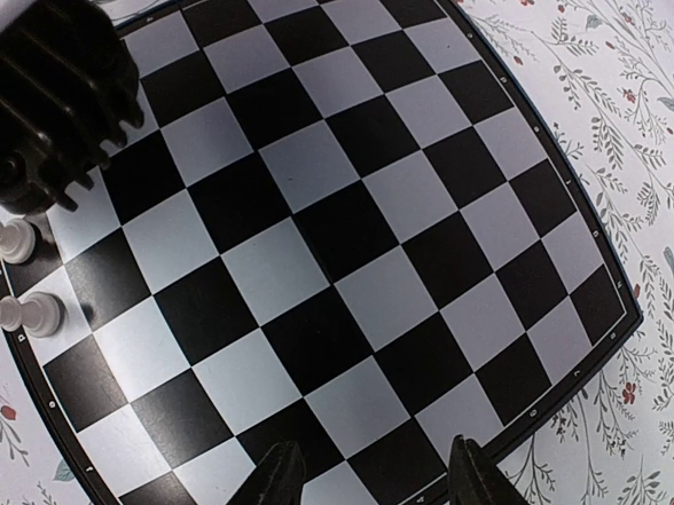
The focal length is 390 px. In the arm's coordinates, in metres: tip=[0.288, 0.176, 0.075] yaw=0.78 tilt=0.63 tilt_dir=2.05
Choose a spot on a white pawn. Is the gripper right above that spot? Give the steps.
White pawn: pixel (39, 314)
Spot straight below the gripper: (345, 415)
Offset right in the picture ≈ -0.123 m
Offset up in the picture ≈ 0.037 m
Picture right, in the arm's axes = (cos(yaw), sin(yaw)) = (cos(0.78), sin(0.78)) = (0.711, 0.703)
Picture up, in the arm's axes = (-sin(yaw), cos(yaw)) = (-0.703, 0.711)
Move = offset right × picture right + offset up × picture up = -0.123 × (0.711, 0.703) + 0.037 × (-0.703, 0.711) = (-0.113, -0.060) m
Goal = tip + move = (0.288, 0.176) + (-0.113, -0.060) = (0.175, 0.116) m
Distance to move = √((-0.113)² + (-0.060)²) = 0.128 m
Lined up (within 0.02 m)? 0.128 ≥ 0.02, so no
